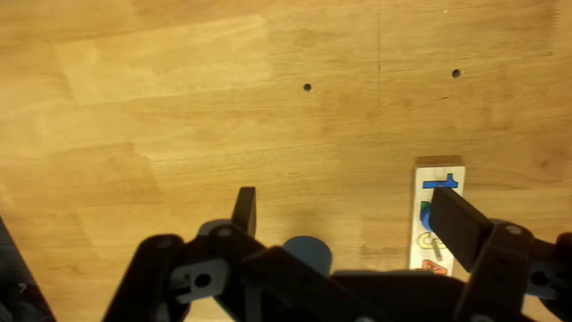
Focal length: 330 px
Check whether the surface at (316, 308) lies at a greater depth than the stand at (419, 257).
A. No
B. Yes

A

